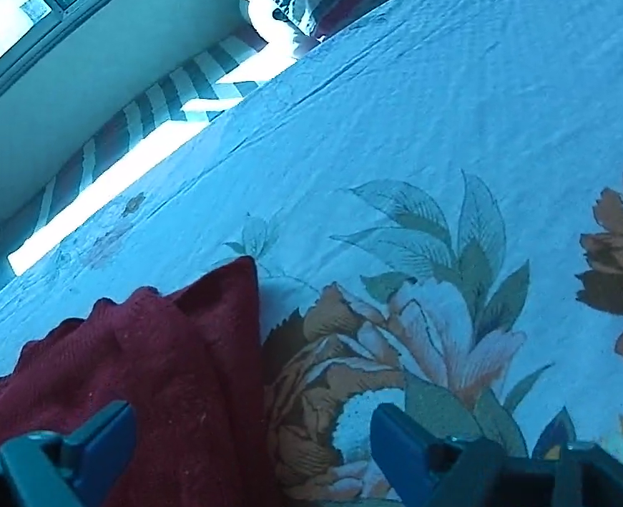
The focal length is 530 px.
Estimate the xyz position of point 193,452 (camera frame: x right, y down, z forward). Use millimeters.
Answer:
(-43, 74, 185)

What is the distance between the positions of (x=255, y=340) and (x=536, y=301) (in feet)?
0.405

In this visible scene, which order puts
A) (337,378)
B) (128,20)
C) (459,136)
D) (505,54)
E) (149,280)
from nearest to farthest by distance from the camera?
(337,378), (459,136), (505,54), (149,280), (128,20)

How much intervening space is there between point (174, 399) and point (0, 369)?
0.920 ft

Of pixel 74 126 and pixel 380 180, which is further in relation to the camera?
pixel 74 126

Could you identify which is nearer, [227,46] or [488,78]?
[488,78]

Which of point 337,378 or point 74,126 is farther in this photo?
point 74,126

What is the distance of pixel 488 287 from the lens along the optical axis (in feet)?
0.669

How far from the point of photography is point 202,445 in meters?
0.186

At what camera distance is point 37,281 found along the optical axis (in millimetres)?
471

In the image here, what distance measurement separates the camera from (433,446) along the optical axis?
0.101 meters

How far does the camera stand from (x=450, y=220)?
0.242 m

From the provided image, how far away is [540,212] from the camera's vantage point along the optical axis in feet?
0.705

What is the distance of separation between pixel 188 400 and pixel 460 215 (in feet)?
0.476

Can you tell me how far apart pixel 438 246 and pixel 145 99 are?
168.7cm

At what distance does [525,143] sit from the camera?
24.9 cm

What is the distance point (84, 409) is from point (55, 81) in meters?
1.737

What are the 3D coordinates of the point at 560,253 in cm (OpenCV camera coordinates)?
(9.9, -0.1, 19.5)

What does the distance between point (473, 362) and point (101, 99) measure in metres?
1.832

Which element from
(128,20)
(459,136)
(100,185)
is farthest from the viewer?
(128,20)

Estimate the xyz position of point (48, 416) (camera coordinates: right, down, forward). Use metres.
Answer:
(-0.141, 0.087, 0.253)

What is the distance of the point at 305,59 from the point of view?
1.589 ft

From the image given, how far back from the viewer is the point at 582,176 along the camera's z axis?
0.215 metres
